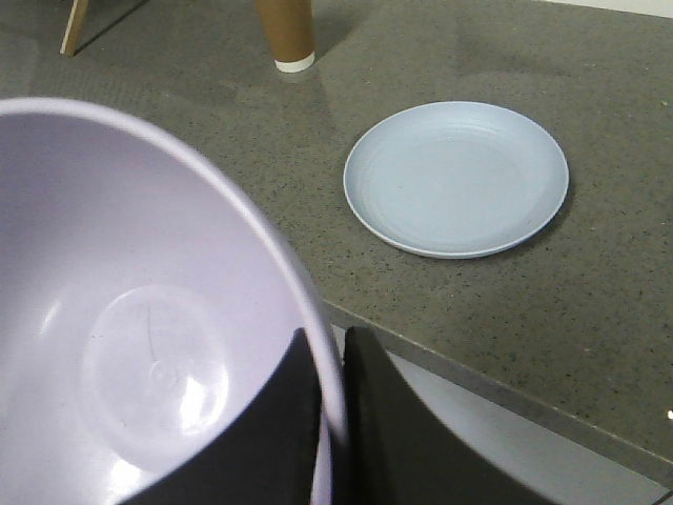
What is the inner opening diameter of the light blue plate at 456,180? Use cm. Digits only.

21

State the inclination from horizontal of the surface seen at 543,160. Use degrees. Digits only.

39

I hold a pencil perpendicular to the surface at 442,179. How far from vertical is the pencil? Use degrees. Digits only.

2

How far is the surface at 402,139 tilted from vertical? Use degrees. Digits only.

68

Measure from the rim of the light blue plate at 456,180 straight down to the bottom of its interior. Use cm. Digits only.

2

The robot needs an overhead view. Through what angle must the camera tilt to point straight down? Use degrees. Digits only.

39

